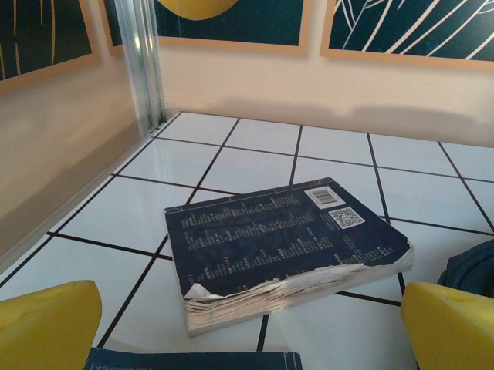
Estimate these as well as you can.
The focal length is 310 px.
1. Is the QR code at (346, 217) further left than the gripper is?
no
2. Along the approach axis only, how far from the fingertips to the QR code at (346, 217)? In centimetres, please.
It's 17.3 centimetres.
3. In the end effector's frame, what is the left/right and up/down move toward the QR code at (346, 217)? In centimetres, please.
You'd move 9.2 centimetres right and 8.0 centimetres down.
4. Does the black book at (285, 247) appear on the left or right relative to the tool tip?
Right for the black book at (285, 247).
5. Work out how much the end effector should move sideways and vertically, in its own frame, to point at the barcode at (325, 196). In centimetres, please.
Move the gripper 7.9 centimetres right and 7.5 centimetres down.
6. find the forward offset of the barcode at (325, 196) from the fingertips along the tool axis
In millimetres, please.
Roughly 207 millimetres.
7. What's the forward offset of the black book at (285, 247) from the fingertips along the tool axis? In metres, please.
About 0.135 metres along the axis.
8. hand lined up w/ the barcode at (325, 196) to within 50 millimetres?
no
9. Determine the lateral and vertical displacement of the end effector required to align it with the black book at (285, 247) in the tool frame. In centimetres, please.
Go 3.1 centimetres right and 8.4 centimetres down.
